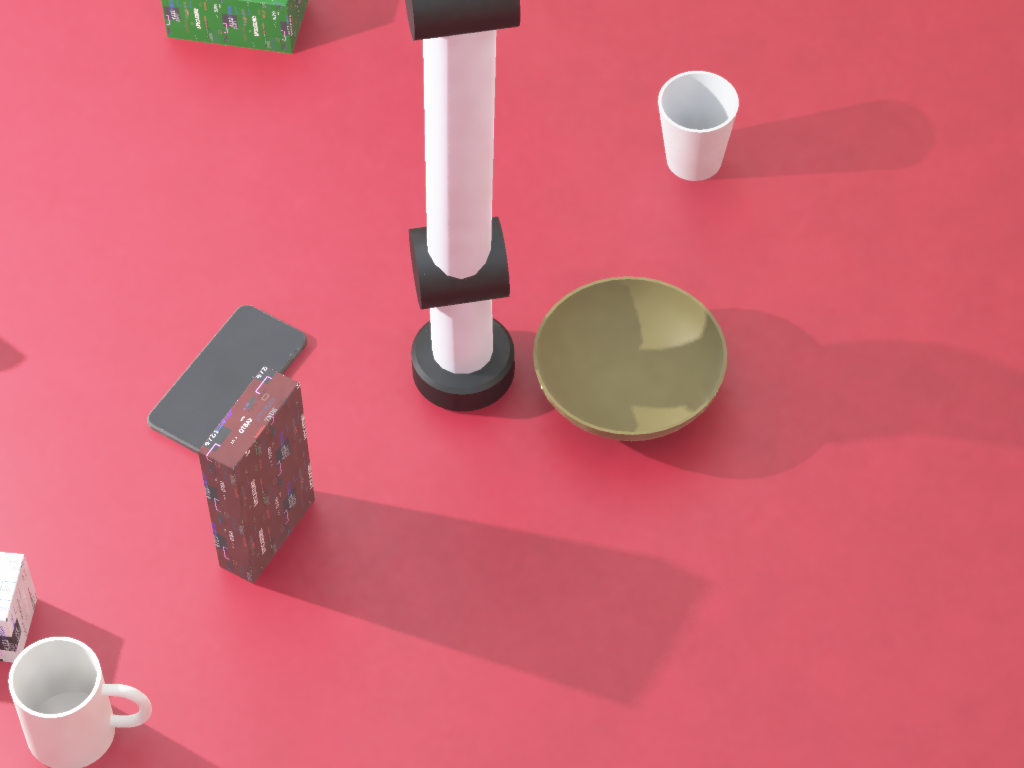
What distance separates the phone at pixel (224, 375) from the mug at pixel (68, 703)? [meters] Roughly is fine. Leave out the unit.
0.3
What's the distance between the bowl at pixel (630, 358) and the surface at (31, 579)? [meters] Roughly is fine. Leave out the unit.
0.6
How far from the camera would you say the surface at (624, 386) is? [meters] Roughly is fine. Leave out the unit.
2.5
